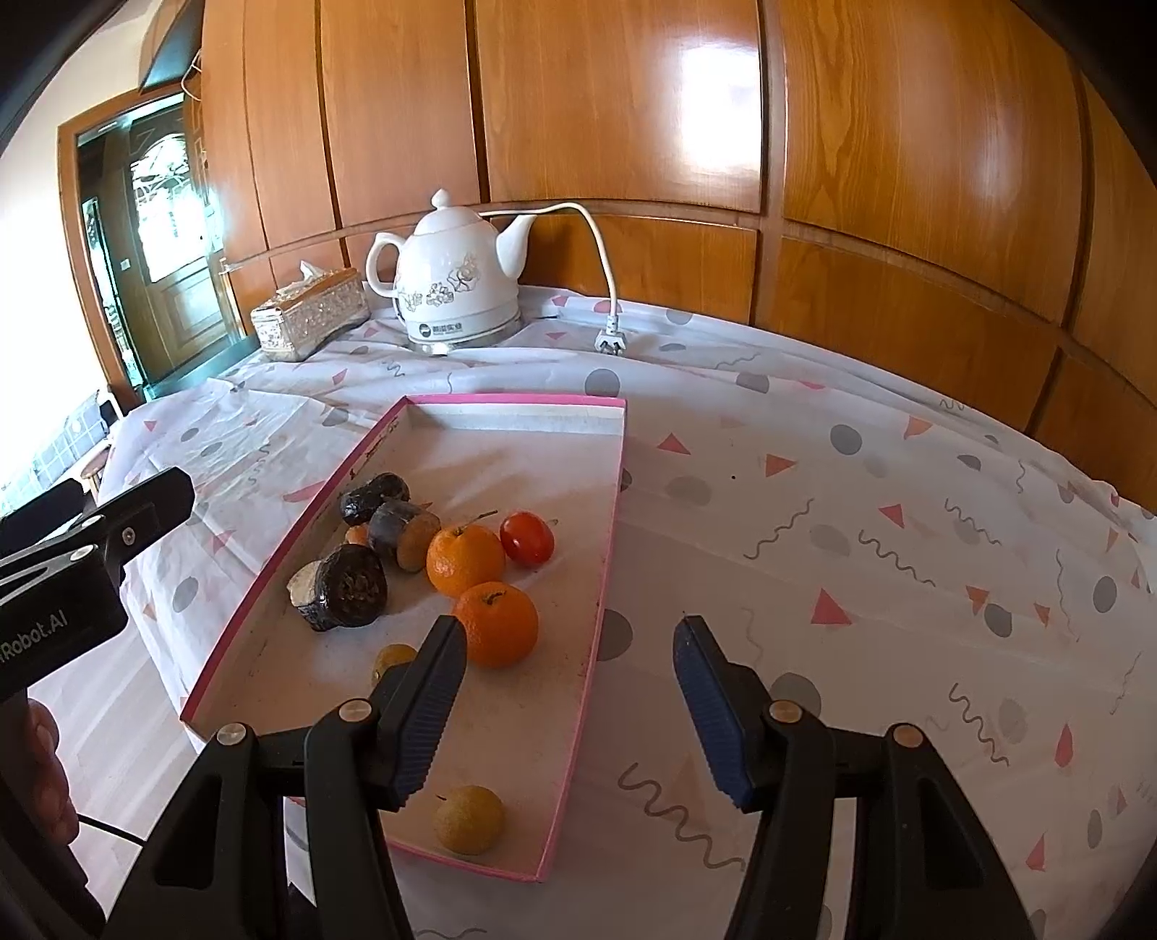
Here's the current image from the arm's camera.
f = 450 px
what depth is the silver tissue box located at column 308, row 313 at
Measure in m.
0.542 meters
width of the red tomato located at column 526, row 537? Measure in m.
0.027 meters
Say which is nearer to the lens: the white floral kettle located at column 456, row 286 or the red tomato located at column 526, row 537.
The red tomato
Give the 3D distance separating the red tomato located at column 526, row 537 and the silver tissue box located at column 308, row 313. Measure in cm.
57.2 centimeters
